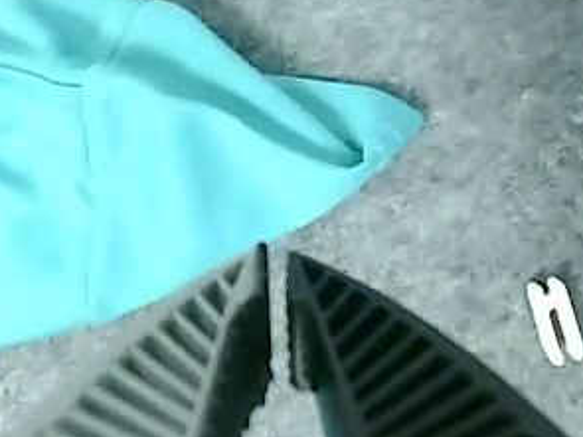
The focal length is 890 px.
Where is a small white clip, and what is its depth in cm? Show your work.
Pixel: (548, 299)
Opposite edges: (545, 281), (566, 360)
Size in the image = √((566 − 545)² + (360 − 281)²) = 82 px
True size ≈ 2.0 cm
Depth = focal length × true size / size in the image = 890 × 2.0 / 82 = 21.7 cm
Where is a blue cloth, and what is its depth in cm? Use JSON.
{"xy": [2, 165], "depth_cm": 23.3}
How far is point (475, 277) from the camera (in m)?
0.226
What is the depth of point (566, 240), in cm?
22.4
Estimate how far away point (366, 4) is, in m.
0.234
